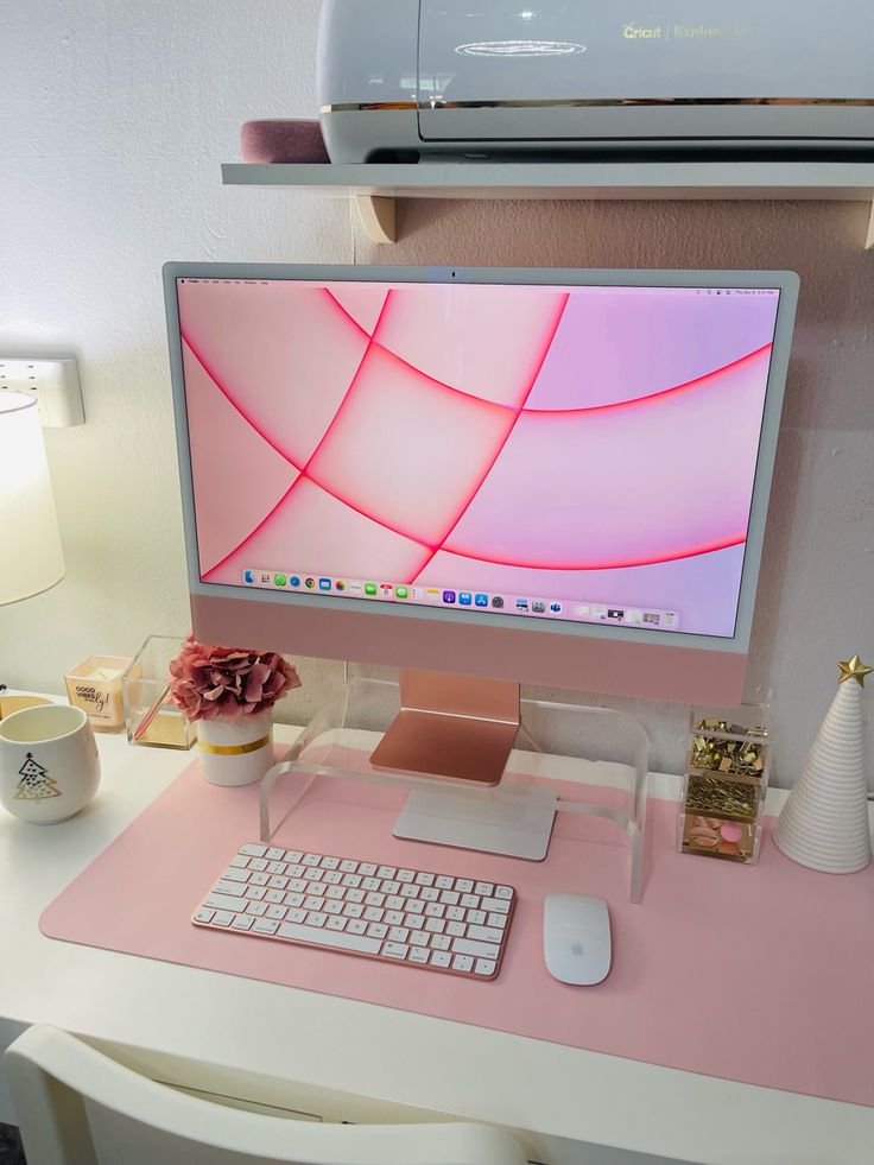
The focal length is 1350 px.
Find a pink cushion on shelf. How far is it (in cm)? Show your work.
Pixel: (282, 141)
Opposite edges: (240, 140), (323, 143)
Span in pixels = sqrt((323 - 240)^2 + (143 - 140)^2) = 83 px
Real span: about 7.5 cm
Distance = focal length * real span / span in pixels = 1350 * 7.5 / 83 = 122.0 cm
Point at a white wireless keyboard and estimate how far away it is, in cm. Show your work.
Pixel: (362, 909)
Opposite edges: (213, 887), (507, 932)
Span in pixels = sqrt((507 - 213)^2 + (932 - 887)^2) = 297 px
Real span: about 27.4 cm
Distance = focal length * real span / span in pixels = 1350 * 27.4 / 297 = 124.5 cm
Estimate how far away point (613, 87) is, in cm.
108.1
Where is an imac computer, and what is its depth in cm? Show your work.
Pixel: (479, 481)
Opposite edges: (179, 457), (764, 500)
Span in pixels = sqrt((764 - 179)^2 + (500 - 457)^2) = 587 px
Real span: about 54.7 cm
Distance = focal length * real span / span in pixels = 1350 * 54.7 / 587 = 125.8 cm
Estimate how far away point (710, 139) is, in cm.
109.1
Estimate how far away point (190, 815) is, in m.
1.41
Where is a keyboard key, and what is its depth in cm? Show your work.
Pixel: (330, 938)
Opposite edges: (278, 930), (379, 947)
Span in pixels = sqrt((379 - 278)^2 + (947 - 930)^2) = 102 px
Real span: about 9.1 cm
Distance = focal length * real span / span in pixels = 1350 * 9.1 / 102 = 120.4 cm
